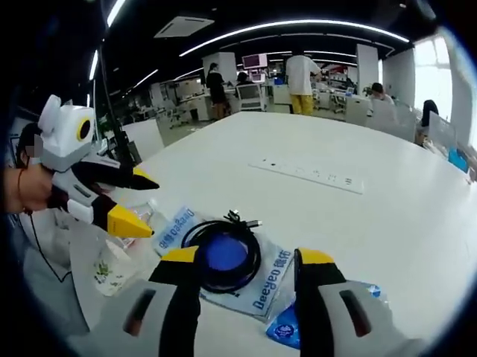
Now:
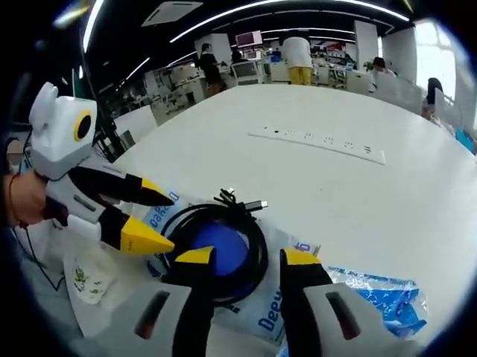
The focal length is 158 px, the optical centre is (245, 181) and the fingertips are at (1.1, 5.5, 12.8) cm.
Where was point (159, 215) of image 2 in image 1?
[178, 226]
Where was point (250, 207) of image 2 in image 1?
[250, 224]
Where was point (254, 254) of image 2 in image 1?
[251, 257]
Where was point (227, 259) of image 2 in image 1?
[230, 259]
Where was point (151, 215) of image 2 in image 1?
[172, 226]
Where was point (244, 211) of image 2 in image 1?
[246, 227]
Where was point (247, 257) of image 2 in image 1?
[246, 259]
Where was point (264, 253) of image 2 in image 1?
[258, 257]
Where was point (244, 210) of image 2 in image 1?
[245, 226]
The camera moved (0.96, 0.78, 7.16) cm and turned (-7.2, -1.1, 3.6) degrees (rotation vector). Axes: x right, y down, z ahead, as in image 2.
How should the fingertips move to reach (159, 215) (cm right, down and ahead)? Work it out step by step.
In image 1: (178, 226)
Lens distortion: too large to triangulate
Estimated depth ≈ 19.0 cm
Right of the camera ≈ -11.7 cm
Down from the camera ≈ 4.7 cm
From the fingertips = (right, down, depth) - fingertips = (-11.7, 4.7, 19.0) - (1.1, 5.5, 12.8) = (-12.8, -0.8, 6.2) cm
Between the fingers? no
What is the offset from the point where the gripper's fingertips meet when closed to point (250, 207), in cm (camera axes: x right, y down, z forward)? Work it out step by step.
In image 1: (250, 224)
Lens distortion: small
With the camera's turn undone = (250, 224) rotated by (7.2, 1.1, -3.6) degrees = (255, 203)
Parallax in x = 255 - 250 = 5 px, too small to triangulate
Estimated depth ≈ 16.7 cm
Right of the camera = (x - centre x) · depth / focal length = (250 - 245) · 16.7 / 158 = 0.5 cm
Down from the camera = (y - centre y) · depth / focal length = (207 - 181) · 16.7 / 158 = 2.7 cm
From the fingertips = (right, down, depth) - fingertips = (0.5, 2.7, 16.7) - (1.1, 5.5, 12.8) = (-0.6, -2.8, 3.9) cm
Between the fingers? no
